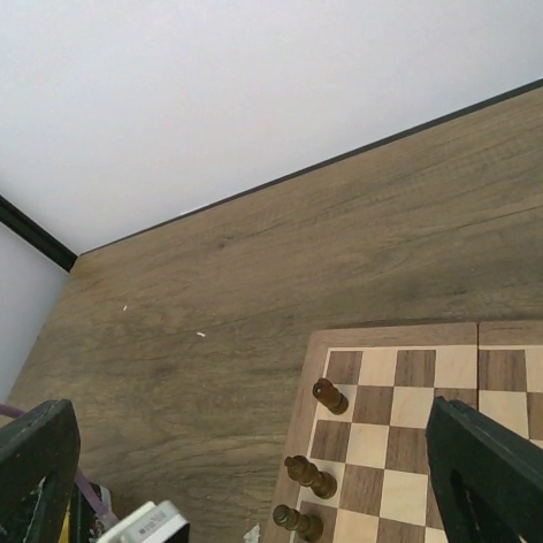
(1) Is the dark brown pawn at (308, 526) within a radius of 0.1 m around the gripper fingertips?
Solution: No
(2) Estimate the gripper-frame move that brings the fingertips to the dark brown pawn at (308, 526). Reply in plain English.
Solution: The hand-frame displacement from the fingertips to the dark brown pawn at (308, 526) is 1.6 in right, 8.5 in down and 5.0 in forward.
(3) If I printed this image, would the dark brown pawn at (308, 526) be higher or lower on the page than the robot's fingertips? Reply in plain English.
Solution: In the image, the dark brown pawn at (308, 526) appears lower than the robot's fingertips.
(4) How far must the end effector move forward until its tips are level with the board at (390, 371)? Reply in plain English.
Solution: Along the tool axis, the board at (390, 371) sits beyond the tool tip by 8.5 in.
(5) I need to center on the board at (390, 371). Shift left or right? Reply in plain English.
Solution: From the hand's current position, the board at (390, 371) is to the right.
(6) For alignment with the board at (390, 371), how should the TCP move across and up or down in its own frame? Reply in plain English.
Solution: The in-plane displacement from the gripper axis to the board at (390, 371) amounts to 4.4 in right and 6.0 in down.
